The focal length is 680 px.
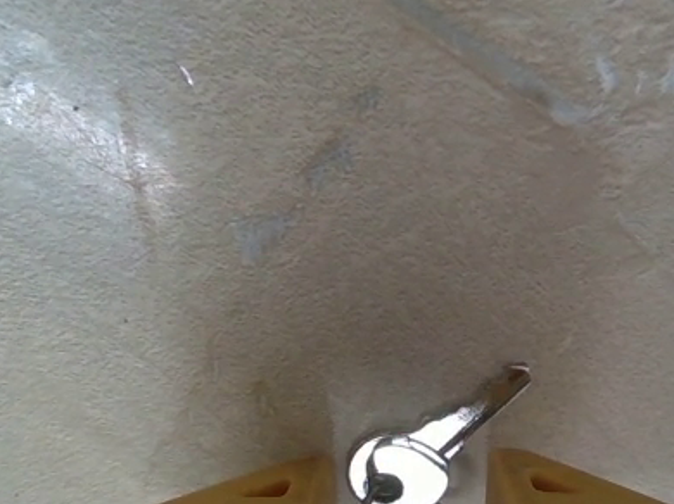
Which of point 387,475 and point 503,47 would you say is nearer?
point 503,47

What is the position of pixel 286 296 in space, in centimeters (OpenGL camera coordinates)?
(-0.6, -0.5, -8.4)

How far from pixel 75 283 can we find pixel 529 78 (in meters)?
0.058

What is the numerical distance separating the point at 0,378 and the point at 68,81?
0.041 m

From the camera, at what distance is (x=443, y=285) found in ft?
0.269

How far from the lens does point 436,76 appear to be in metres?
0.071

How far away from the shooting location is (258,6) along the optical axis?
2.72 inches

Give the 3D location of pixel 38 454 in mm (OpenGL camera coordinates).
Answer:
(-40, -28, -98)

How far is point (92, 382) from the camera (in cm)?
9.1

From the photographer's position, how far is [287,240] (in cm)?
8.1

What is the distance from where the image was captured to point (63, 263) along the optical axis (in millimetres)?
84

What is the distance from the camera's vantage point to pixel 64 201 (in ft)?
0.262

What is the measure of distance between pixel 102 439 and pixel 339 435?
0.032 metres

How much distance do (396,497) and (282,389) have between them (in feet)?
0.077

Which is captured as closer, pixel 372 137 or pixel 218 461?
pixel 372 137

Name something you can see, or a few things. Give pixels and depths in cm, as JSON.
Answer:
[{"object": "small silver key", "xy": [438, 446], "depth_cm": 9.3}]

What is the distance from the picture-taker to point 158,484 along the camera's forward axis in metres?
0.099

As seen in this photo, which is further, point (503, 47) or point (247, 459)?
point (247, 459)
